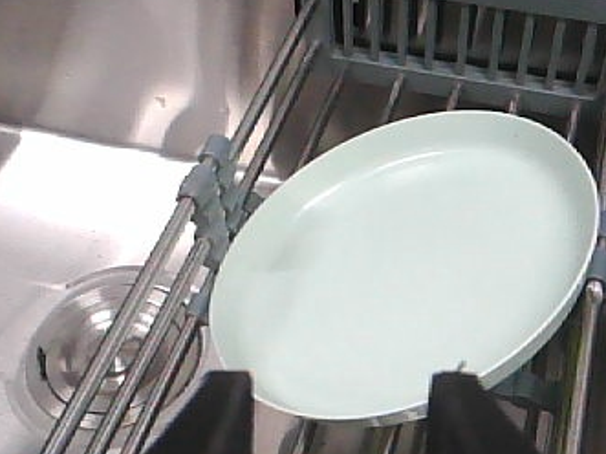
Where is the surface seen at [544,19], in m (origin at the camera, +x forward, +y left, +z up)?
(0.472, -0.127, 0.110)

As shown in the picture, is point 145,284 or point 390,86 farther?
point 390,86

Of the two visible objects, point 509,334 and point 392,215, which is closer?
point 509,334

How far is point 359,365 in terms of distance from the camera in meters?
0.37

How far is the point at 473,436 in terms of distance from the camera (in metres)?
0.10

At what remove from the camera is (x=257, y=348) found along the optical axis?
39.8 cm

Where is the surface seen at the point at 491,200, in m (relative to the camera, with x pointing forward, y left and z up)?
(0.408, -0.085, 0.012)

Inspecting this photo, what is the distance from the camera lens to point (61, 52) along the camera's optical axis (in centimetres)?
61.8

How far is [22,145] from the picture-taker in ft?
2.27

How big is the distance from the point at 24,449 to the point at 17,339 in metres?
0.08

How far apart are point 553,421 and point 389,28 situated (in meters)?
0.26

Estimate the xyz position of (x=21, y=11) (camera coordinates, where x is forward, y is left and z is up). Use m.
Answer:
(0.602, 0.184, 0.141)

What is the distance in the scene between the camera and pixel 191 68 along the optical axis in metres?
0.59

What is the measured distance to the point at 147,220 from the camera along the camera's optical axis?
2.092ft

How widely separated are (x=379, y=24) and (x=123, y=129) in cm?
23.0

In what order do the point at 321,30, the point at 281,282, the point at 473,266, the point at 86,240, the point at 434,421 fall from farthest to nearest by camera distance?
the point at 86,240, the point at 321,30, the point at 281,282, the point at 473,266, the point at 434,421

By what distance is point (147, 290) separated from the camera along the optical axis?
386mm

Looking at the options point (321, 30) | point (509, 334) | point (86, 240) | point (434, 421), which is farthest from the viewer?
point (86, 240)

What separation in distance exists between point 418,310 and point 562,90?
0.19 metres

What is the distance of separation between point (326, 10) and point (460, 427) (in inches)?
16.99

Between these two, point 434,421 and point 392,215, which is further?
point 392,215

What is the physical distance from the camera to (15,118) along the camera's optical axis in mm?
686

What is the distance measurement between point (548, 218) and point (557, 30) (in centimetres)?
13.8
